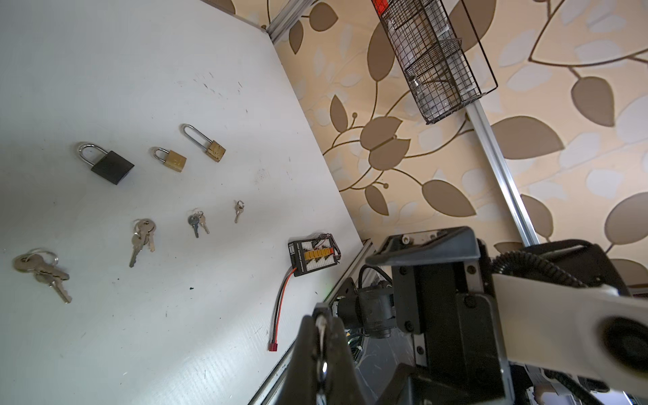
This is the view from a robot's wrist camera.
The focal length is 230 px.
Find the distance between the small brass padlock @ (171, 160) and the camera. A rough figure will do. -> 340 millimetres.
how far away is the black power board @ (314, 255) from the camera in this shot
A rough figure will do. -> 495 millimetres.
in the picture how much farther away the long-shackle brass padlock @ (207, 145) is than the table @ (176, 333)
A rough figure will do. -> 121 millimetres.
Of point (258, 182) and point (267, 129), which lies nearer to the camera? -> Point (258, 182).
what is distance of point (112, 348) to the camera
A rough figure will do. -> 237 millimetres.
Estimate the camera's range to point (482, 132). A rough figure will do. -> 547 millimetres.
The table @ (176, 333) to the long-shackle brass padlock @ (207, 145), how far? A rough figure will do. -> 277 millimetres.
